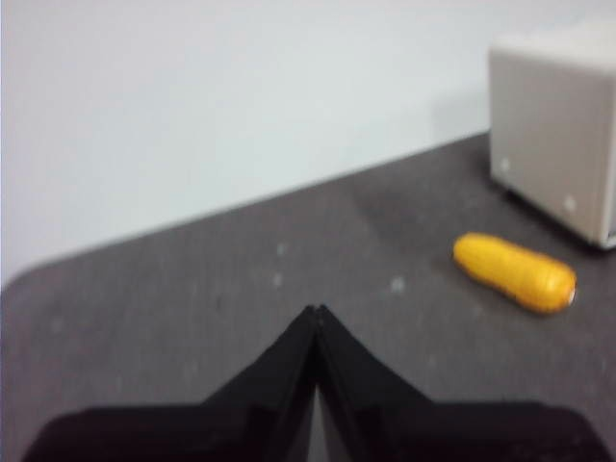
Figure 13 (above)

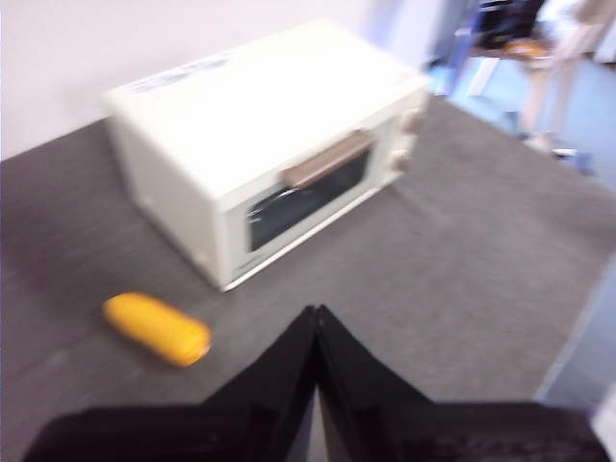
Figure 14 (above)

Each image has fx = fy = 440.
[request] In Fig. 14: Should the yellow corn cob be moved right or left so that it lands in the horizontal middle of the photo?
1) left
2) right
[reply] 2
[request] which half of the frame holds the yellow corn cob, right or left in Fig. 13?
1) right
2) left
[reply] 1
